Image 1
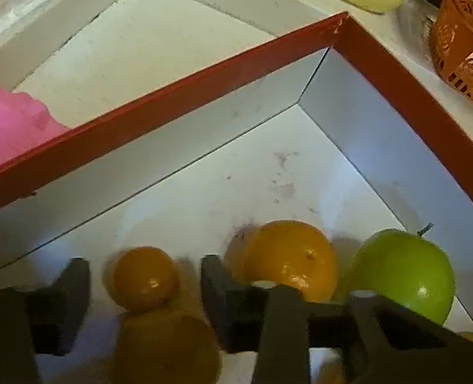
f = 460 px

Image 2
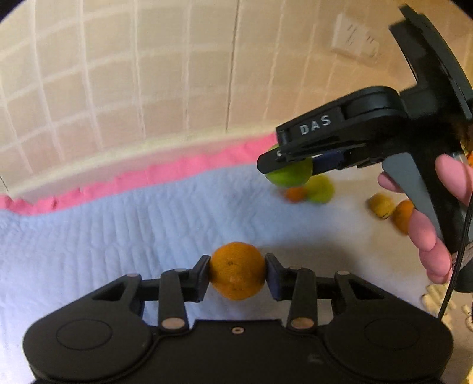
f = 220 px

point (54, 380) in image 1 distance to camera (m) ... 0.147
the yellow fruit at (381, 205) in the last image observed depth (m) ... 0.301
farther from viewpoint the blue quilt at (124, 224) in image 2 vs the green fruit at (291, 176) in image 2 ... blue quilt
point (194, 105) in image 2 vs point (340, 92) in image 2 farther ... point (340, 92) in image 2
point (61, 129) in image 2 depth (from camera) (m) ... 0.244
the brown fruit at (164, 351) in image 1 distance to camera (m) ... 0.140
